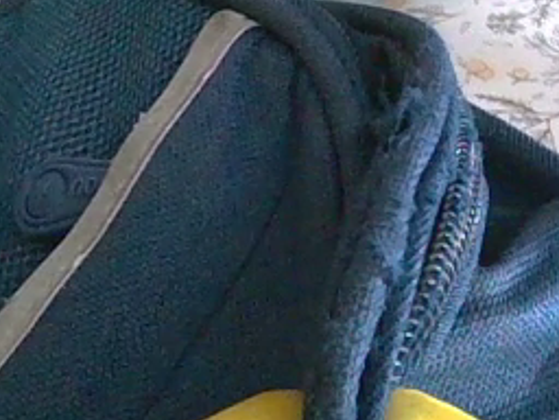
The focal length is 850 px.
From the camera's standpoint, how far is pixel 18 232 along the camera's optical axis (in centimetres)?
15.9

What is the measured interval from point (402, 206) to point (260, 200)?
5.3cm

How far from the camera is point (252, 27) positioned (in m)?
0.155

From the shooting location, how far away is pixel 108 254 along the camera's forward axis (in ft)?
0.482

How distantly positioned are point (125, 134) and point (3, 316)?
38 mm

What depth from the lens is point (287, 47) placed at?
0.150m

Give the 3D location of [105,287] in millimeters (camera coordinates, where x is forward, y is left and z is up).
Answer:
(145, 29, -13)

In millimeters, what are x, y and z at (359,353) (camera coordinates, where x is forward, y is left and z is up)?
(82, -8, -13)

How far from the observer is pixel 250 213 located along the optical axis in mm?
146

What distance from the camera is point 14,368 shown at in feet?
0.468

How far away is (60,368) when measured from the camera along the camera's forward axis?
0.142 m

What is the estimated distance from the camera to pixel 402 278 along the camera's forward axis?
0.298 feet

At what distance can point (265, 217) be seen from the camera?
5.73 inches

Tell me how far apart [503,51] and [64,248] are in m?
0.293

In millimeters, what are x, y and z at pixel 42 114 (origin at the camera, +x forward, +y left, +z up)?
(166, 46, 19)
